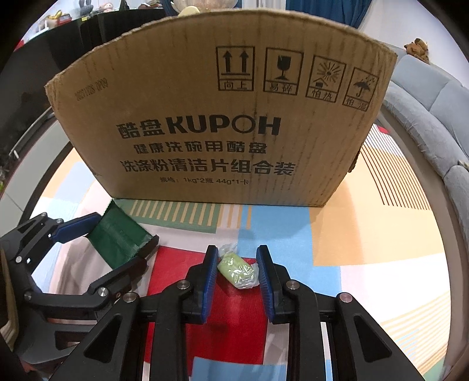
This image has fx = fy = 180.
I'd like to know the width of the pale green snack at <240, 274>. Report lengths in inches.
0.6

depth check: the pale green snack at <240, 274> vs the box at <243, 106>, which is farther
pale green snack

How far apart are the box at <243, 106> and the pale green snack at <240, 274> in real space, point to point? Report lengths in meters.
0.098

